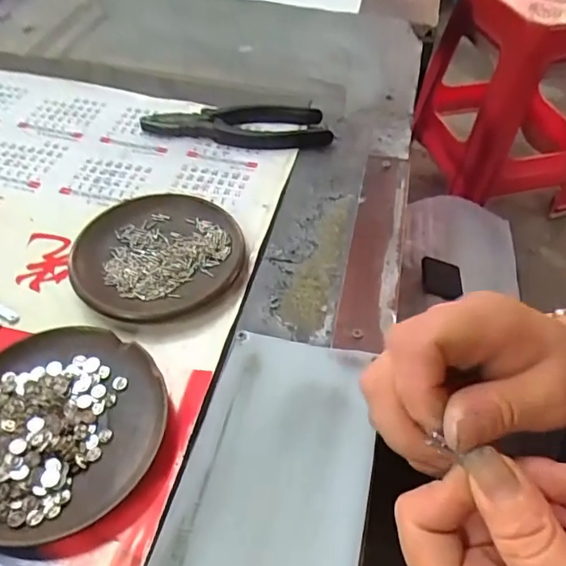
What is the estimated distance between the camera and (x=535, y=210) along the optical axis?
4.448ft

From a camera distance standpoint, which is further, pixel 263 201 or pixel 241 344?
pixel 263 201

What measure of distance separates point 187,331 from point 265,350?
0.180 ft

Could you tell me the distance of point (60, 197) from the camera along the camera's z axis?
0.408 metres

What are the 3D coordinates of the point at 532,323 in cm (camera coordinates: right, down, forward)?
(10.0, 1.6, 20.5)

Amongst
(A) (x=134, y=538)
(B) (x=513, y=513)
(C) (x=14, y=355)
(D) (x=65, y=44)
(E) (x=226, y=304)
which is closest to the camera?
(B) (x=513, y=513)

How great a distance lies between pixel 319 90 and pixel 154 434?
1.301ft

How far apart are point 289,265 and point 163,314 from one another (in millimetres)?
99

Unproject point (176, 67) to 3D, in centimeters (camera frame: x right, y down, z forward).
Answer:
(-11.5, -23.4, 55.7)

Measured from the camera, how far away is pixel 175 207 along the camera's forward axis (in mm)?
384

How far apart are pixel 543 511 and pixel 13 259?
35.2cm

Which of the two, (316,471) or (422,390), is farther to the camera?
(316,471)

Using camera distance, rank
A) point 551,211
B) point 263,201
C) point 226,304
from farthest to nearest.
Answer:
1. point 551,211
2. point 263,201
3. point 226,304

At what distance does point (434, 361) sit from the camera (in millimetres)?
185

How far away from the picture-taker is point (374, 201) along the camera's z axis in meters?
0.408

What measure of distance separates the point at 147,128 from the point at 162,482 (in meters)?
0.322

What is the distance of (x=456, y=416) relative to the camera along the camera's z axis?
17.9 cm

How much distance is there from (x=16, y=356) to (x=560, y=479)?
0.918ft

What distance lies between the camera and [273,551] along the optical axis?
235mm

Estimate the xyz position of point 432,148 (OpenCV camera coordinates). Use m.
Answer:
(0.410, -0.370, 1.415)

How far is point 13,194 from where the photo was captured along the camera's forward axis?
40.9cm

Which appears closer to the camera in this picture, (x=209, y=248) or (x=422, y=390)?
(x=422, y=390)

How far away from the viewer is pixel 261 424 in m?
0.273
